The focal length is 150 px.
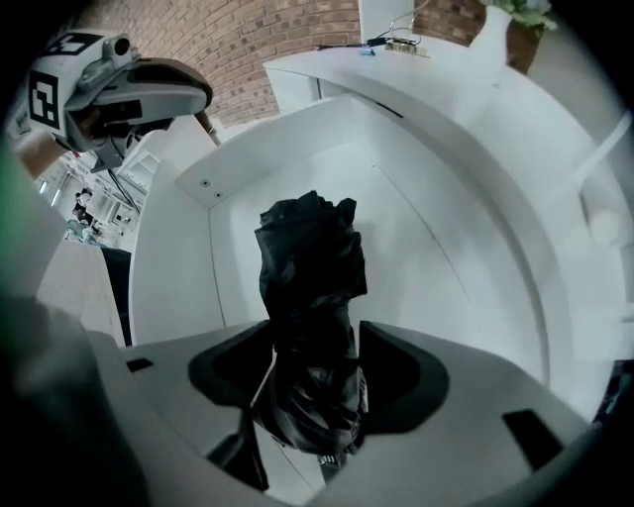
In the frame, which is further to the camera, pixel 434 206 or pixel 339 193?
pixel 339 193

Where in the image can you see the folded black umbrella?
[309,266]

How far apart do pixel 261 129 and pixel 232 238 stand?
0.525 feet

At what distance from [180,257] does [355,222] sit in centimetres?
22.0

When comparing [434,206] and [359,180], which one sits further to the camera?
[359,180]

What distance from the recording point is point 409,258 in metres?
0.15

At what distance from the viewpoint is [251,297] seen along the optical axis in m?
0.17

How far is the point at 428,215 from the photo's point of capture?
14.5cm

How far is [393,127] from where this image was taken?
12.4 centimetres

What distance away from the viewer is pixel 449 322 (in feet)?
0.40

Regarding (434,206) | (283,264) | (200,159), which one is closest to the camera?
(283,264)

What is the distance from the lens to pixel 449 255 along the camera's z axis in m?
0.13

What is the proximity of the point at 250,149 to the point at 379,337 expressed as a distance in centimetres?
26.3

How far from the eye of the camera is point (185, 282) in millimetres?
140

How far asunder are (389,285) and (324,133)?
0.24 m

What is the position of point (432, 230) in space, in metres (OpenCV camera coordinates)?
(0.133, -0.025, 0.148)

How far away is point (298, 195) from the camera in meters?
0.20

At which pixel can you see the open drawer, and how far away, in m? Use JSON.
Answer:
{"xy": [447, 266], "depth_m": 0.138}

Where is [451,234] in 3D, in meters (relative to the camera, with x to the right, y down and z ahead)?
(0.135, -0.018, 0.122)
